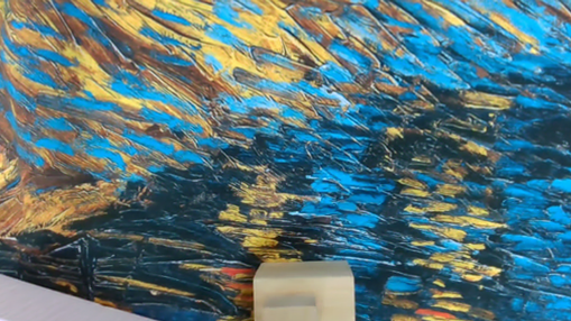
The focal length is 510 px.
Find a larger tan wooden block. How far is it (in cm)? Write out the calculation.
Location: (303, 290)
Opposite edges: (254, 307), (353, 305)
Span in the image = √((353 - 254)² + (307 - 305)²) = 99 px
Real span ≈ 6.0 cm
Distance = focal length × real span / span in the image = 510 × 6.0 / 99 = 30.9 cm
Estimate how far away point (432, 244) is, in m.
0.35
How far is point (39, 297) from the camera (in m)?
0.35
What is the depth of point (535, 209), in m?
0.35
